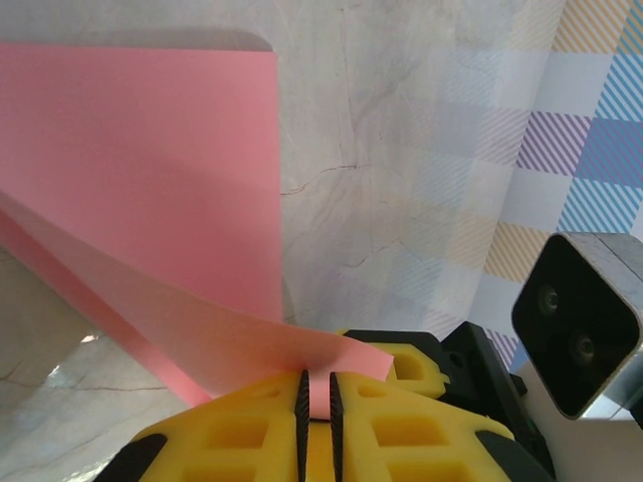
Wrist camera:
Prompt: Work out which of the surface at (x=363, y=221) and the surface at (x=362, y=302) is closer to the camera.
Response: surface at (x=363, y=221)

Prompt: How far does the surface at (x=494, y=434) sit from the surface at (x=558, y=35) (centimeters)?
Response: 68.3

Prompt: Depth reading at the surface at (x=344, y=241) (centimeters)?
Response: 17.6

